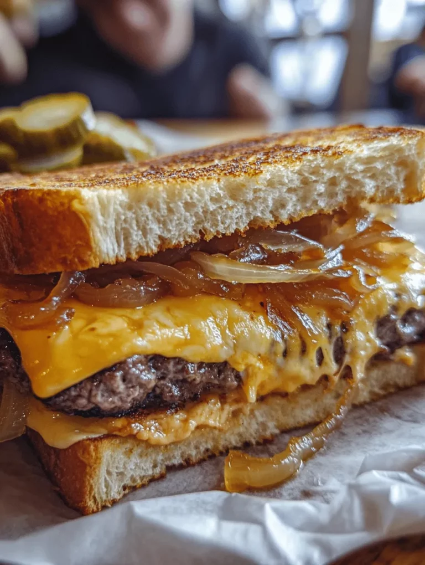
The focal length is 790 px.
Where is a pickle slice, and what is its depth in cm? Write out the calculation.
Pixel: (53, 124)
Endpoints: (10, 141), (91, 107)
Span in the image = sqrt((91 - 10)^2 + (141 - 107)^2) = 88 px
Actual span ≈ 3.4 cm
Depth = focal length * actual span / span in the image = 790 * 3.4 / 88 = 30.5 cm
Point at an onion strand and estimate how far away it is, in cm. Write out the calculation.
Pixel: (286, 460)
Endpoints: (226, 489), (356, 390)
Span in the image = sqrt((356 - 226)^2 + (489 - 390)^2) = 163 px
Actual span ≈ 4.3 cm
Depth = focal length * actual span / span in the image = 790 * 4.3 / 163 = 20.8 cm
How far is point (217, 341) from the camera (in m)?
0.206
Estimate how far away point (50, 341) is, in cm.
19.2
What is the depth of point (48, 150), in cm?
30.3
